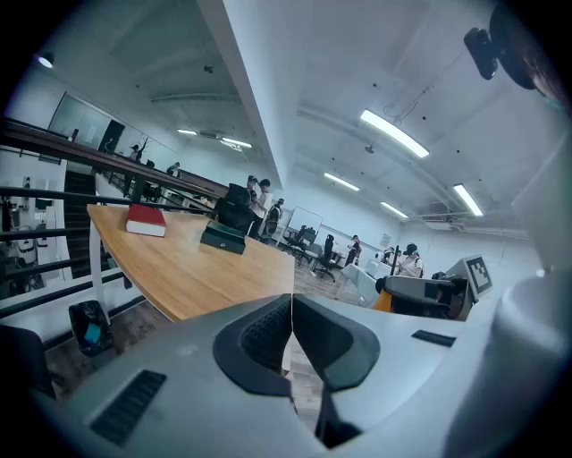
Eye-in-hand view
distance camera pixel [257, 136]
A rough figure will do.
195 centimeters.

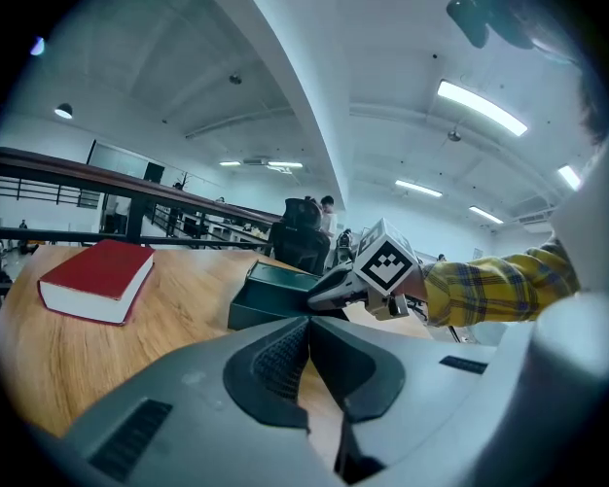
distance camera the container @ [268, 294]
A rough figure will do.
34 centimeters.

